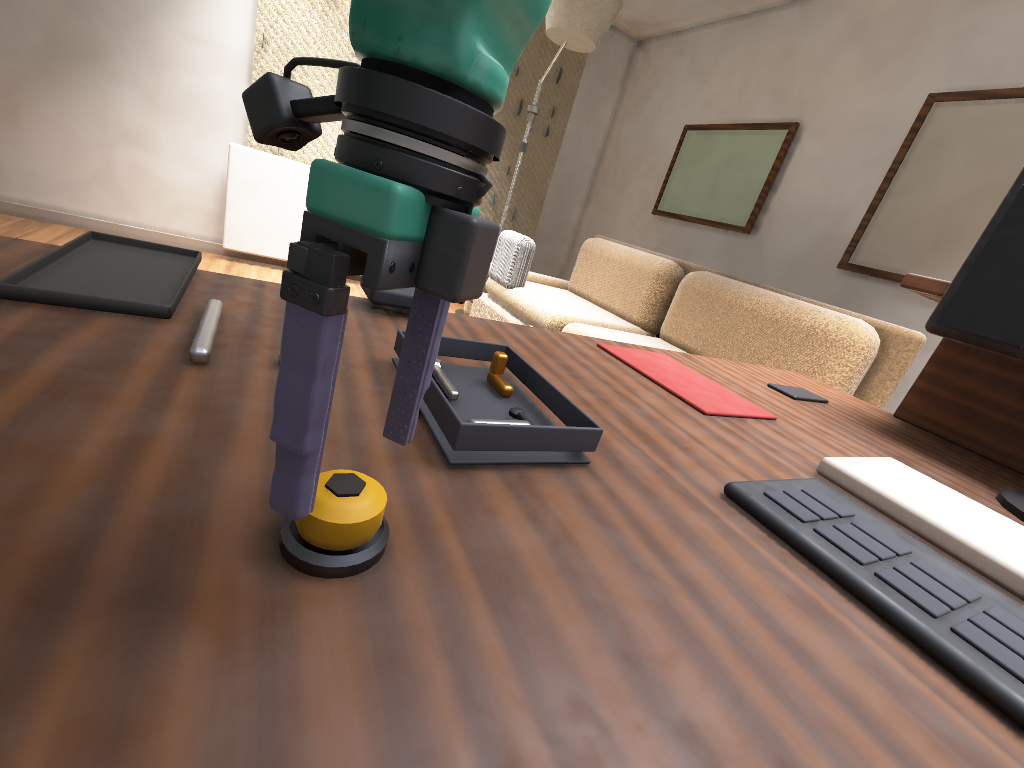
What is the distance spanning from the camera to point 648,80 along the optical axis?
13.377 ft

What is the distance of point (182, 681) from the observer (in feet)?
0.591

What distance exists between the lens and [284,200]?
135.04 inches

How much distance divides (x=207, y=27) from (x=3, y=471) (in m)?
4.033

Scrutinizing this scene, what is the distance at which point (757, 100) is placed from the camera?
10.328 feet

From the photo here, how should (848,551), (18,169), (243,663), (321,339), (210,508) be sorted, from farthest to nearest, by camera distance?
(18,169) → (848,551) → (210,508) → (243,663) → (321,339)

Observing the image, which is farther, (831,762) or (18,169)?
(18,169)

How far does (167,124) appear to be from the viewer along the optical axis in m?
3.121

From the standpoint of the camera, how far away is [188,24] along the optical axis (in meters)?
2.957

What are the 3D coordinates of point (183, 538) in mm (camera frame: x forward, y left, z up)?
(240, 173, -81)

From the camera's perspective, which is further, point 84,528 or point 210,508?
point 210,508

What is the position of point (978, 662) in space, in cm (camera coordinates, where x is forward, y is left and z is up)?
(31.0, -31.6, -18.9)

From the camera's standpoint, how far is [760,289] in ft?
7.168

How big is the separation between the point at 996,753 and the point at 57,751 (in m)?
0.457

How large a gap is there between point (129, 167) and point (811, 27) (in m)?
4.577

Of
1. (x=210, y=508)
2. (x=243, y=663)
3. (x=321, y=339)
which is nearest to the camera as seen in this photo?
(x=321, y=339)

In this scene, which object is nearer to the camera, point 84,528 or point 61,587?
point 61,587

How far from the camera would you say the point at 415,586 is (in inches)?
10.04

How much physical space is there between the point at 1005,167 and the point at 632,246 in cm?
176.0

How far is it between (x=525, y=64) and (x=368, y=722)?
463.2cm

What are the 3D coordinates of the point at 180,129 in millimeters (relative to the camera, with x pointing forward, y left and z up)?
(3160, 2294, 1761)

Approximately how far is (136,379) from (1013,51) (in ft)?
11.291

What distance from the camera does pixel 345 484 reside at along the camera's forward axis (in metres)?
0.255
